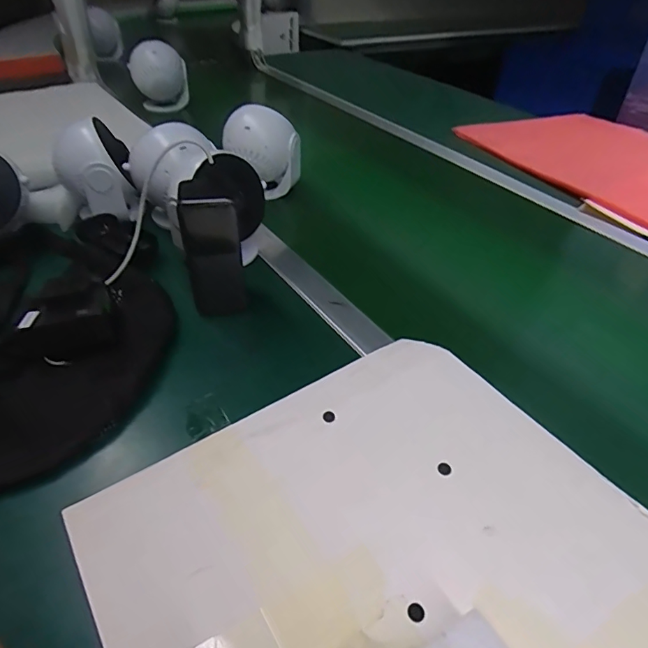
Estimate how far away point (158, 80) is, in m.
0.945
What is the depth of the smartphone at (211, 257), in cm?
46.4
